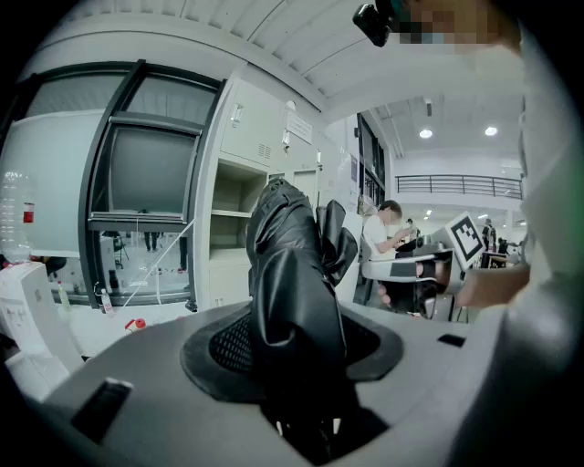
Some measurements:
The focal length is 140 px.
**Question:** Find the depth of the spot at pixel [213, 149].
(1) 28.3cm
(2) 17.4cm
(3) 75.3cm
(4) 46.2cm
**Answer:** 4

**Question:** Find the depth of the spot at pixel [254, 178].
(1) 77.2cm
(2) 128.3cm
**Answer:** 1

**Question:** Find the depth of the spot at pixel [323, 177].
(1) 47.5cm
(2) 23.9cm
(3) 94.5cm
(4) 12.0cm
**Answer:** 3

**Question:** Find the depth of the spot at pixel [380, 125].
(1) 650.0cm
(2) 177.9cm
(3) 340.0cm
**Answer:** 3

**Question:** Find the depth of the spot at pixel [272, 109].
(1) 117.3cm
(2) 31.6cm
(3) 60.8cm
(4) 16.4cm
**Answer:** 3

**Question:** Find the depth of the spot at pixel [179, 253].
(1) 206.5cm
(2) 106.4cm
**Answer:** 2

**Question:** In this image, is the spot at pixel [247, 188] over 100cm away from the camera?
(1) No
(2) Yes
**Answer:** 1

